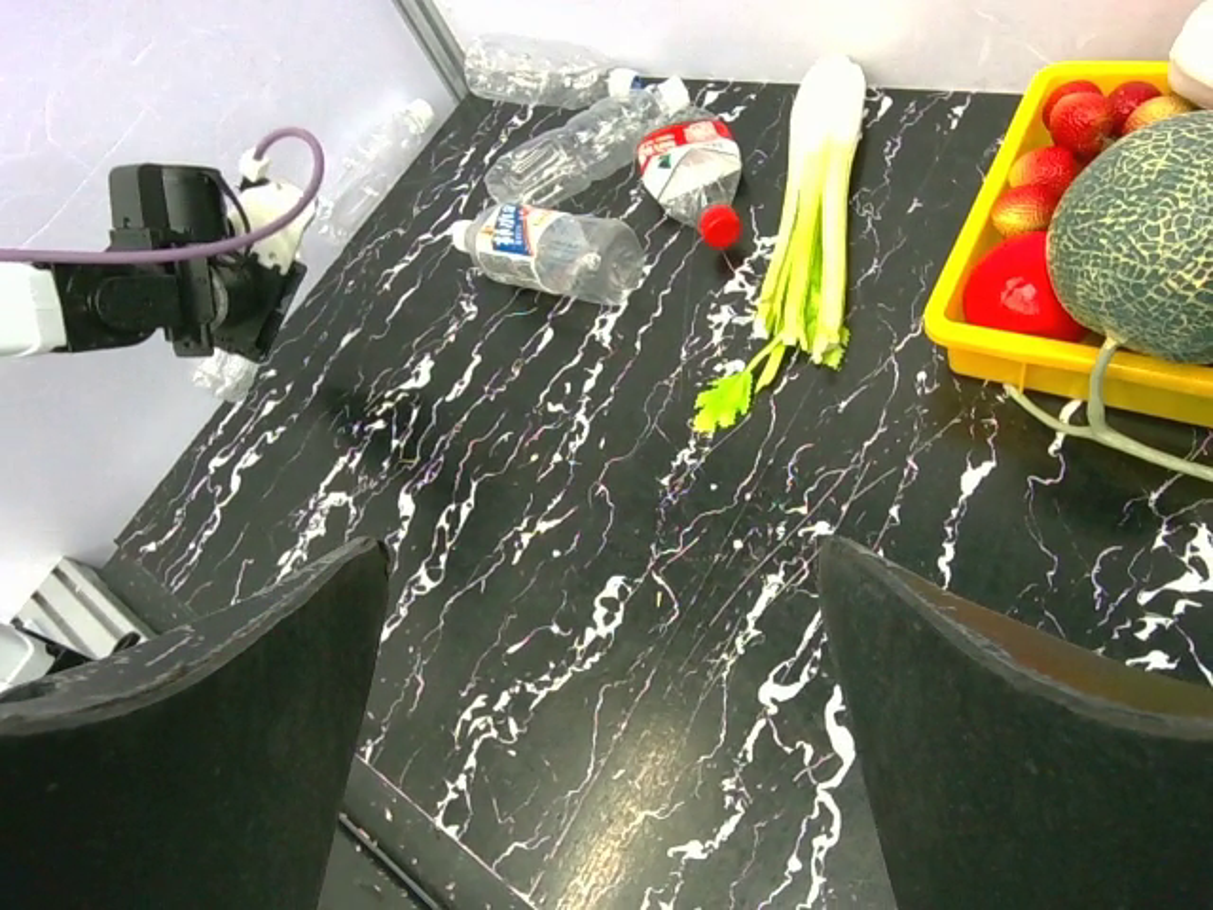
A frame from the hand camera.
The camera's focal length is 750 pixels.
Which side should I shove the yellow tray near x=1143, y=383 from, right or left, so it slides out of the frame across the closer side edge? Left
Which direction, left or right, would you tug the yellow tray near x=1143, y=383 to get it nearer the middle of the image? Left
